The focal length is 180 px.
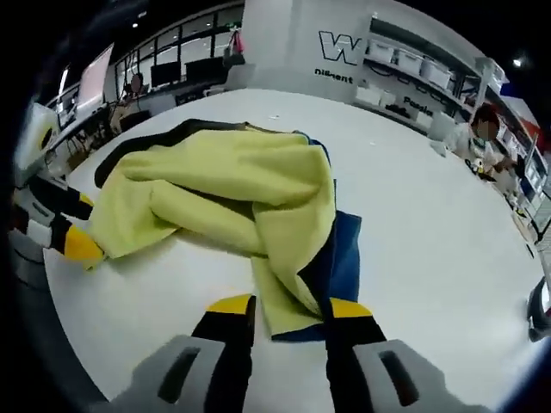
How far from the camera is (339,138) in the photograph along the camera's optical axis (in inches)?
14.28

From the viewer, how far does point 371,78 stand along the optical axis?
65.88 inches

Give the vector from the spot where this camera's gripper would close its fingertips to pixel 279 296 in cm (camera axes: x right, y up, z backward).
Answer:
(-1.5, -0.3, 0.7)

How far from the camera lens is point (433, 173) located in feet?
1.099

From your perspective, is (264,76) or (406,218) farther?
(264,76)

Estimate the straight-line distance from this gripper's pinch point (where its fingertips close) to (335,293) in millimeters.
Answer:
26

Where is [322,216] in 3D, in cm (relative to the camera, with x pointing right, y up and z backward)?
(2.6, -0.1, -12.6)

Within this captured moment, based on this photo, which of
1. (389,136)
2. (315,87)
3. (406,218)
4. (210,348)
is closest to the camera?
(210,348)

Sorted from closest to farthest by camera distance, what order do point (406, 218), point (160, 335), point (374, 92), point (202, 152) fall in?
point (160, 335) → point (406, 218) → point (202, 152) → point (374, 92)

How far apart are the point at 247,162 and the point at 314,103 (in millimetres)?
651

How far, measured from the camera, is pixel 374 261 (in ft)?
0.495

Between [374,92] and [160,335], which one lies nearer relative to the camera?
[160,335]

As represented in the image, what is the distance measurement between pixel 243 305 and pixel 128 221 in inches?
5.01

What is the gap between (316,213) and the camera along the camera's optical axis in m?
0.130

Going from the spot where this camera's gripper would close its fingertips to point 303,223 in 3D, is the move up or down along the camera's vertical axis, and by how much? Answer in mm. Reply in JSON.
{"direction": "up", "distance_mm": 49}

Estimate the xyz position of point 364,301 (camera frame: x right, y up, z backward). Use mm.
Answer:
(63, -69, -123)

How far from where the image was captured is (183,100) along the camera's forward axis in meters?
1.532

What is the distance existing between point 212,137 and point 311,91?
0.975 m

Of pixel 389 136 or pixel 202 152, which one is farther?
pixel 389 136

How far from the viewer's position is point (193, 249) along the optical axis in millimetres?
141

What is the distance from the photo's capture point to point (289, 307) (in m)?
0.114

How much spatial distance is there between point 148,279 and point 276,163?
151 millimetres

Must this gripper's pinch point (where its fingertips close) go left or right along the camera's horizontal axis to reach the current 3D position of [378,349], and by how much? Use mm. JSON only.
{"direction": "right", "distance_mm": 26}

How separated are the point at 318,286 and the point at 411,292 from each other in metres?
0.099

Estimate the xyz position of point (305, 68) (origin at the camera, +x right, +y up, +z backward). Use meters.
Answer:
(0.268, 1.981, -1.848)

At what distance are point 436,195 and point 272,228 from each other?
12.94 inches

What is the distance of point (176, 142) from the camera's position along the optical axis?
275 millimetres
